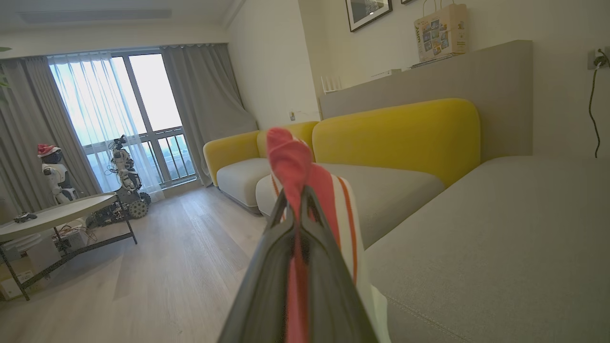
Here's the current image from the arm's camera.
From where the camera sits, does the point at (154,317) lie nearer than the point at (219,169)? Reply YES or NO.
YES
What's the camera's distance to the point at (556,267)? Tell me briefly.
Depth: 0.41 metres.
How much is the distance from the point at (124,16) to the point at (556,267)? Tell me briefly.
About 4.07 metres apart.
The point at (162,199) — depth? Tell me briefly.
The depth is 3.19 metres.
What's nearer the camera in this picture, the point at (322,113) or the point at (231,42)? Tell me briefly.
The closer one is the point at (322,113).
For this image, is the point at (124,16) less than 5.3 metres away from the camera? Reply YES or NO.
YES
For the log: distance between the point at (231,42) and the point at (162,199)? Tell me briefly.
approx 2.49 metres
